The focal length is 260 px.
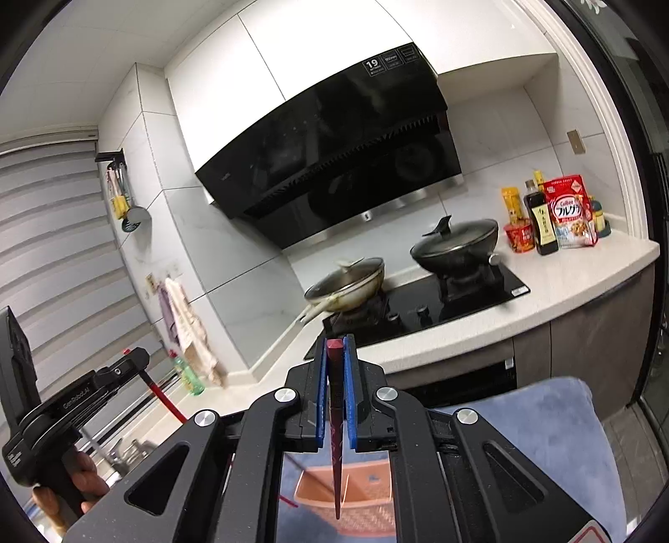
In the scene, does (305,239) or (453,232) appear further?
(305,239)

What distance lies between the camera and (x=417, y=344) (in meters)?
0.647

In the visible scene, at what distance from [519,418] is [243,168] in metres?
1.039

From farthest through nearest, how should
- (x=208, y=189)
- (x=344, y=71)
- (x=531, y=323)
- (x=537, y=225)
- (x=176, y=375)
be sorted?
(x=176, y=375)
(x=208, y=189)
(x=537, y=225)
(x=344, y=71)
(x=531, y=323)

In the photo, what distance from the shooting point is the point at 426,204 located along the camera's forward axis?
1034mm

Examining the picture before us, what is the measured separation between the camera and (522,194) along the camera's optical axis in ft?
2.886

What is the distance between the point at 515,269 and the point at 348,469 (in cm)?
80.5

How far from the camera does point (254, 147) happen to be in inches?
29.80

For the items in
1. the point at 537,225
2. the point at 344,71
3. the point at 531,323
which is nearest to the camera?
the point at 531,323

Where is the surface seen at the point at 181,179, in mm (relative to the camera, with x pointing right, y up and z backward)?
(-579, 379, -788)

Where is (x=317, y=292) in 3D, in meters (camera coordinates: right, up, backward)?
(-0.065, -0.041, -0.912)

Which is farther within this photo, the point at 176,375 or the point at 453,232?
the point at 176,375

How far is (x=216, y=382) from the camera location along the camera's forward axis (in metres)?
0.874

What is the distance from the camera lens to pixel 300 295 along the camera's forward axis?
129.2cm

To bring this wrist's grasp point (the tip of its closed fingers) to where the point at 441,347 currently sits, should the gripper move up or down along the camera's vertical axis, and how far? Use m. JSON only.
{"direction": "down", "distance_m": 0.129}

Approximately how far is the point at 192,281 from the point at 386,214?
2.701 ft

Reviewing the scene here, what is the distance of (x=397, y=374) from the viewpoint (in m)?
0.660

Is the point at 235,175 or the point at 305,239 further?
the point at 305,239

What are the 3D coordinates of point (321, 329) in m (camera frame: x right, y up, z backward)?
(-0.061, -0.203, -1.075)

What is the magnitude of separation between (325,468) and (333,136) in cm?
83.1

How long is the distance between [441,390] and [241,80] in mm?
1219

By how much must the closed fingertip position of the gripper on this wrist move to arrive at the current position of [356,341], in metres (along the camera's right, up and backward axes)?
(0.065, -0.157, -0.691)

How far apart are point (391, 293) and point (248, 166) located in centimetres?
76.3

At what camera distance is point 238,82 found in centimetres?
68.4

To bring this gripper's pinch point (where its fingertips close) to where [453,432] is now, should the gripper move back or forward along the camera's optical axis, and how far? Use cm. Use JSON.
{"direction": "back", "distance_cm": 6.9}

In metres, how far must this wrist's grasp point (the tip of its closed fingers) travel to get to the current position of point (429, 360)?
0.561

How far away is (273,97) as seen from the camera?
678 millimetres
